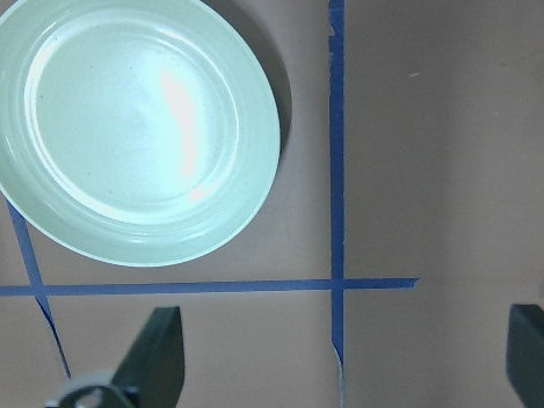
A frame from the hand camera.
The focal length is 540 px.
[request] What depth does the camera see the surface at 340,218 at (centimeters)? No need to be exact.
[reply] roughly 40 cm
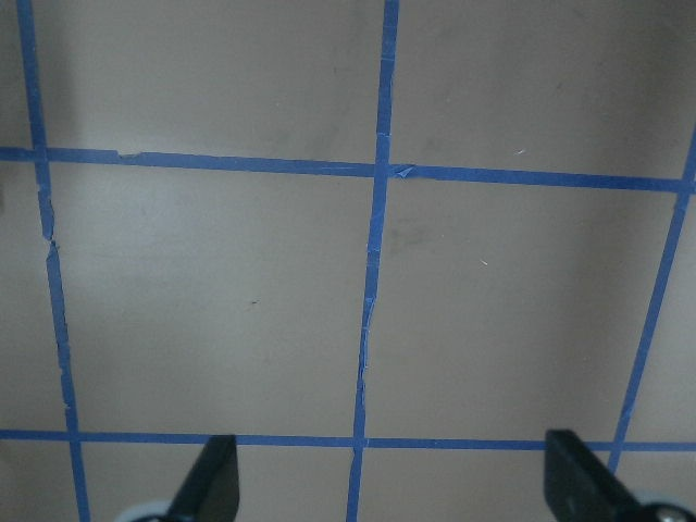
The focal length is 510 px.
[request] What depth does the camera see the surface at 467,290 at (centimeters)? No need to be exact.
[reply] roughly 40 cm
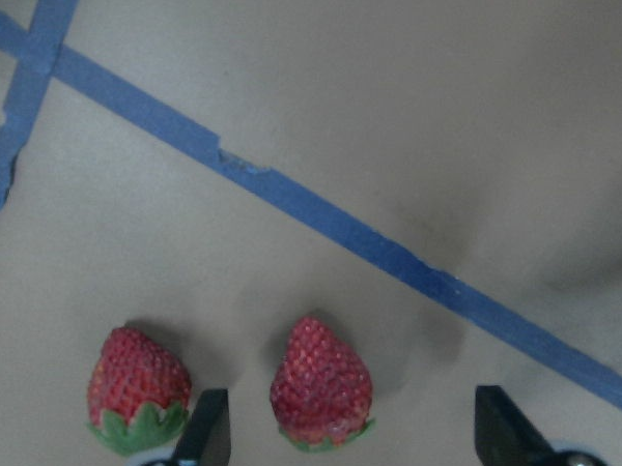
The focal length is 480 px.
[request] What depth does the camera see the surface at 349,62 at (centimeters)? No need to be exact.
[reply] roughly 12 cm
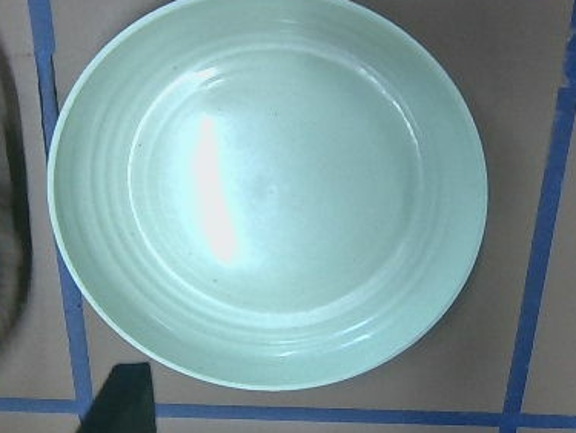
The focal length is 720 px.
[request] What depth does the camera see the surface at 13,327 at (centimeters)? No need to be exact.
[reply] roughly 39 cm
